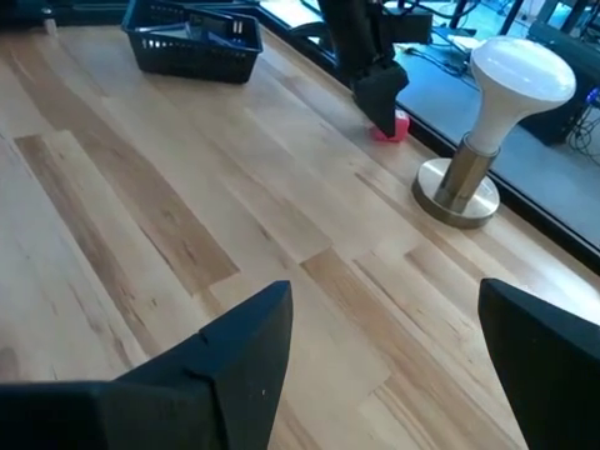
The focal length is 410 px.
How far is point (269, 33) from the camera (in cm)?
67.8
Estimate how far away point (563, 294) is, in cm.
40.8
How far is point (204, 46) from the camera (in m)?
0.485
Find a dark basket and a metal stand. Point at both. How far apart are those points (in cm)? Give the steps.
Dark basket: at (179, 56), depth ≈ 48.8 cm
Metal stand: at (454, 189), depth ≈ 44.5 cm
Offset across the image ≈ 36.1 cm
Depth offset = 48.8 - 44.5 = 4.3 cm
Straight-line distance = sqrt(offset across the image^2 + depth offset^2) = sqrt(36.1^2 + 4.3^2) = 36.4 cm
